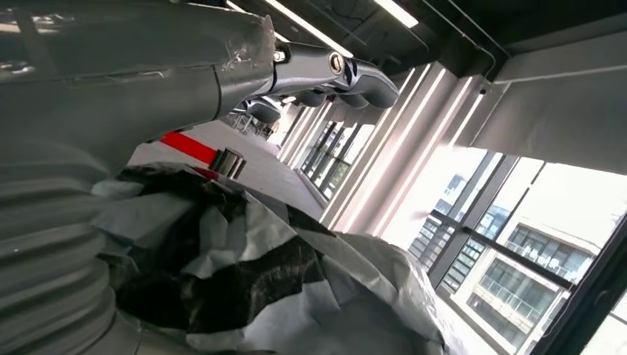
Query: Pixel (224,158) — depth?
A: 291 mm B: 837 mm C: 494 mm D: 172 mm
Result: B: 837 mm
